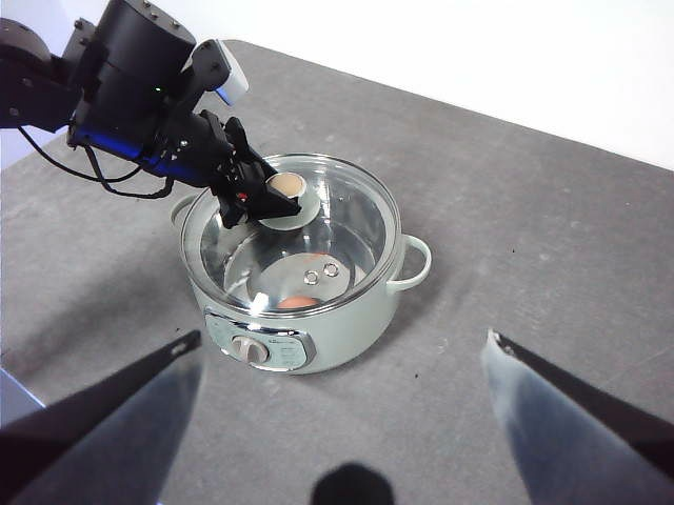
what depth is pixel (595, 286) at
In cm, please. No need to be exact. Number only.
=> 62
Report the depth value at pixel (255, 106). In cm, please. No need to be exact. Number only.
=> 91
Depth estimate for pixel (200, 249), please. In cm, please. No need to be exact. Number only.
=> 53
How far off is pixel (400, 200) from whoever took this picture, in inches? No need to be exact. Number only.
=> 29
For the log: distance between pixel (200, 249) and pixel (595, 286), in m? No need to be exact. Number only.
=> 0.50
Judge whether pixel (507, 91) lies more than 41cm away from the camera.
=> yes
